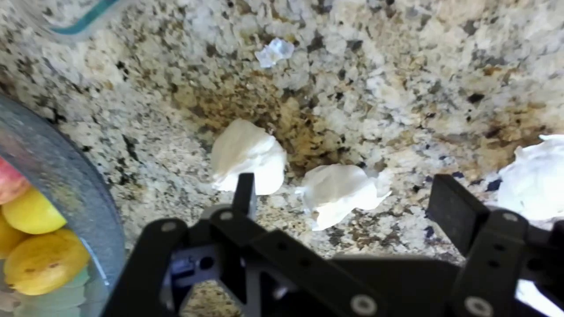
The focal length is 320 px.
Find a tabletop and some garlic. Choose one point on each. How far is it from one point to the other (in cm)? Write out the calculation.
Tabletop: at (418, 88), depth ~ 21.4 cm
Garlic: at (337, 193), depth ~ 22.6 cm
Offset across the image ~ 8.8 cm
Depth offset = 22.6 - 21.4 = 1.2 cm
Straight-line distance = sqrt(offset across the image**2 + depth offset**2) = sqrt(8.8**2 + 1.2**2) = 8.9 cm
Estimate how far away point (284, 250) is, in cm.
9.0
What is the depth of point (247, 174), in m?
0.151
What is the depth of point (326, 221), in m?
0.241
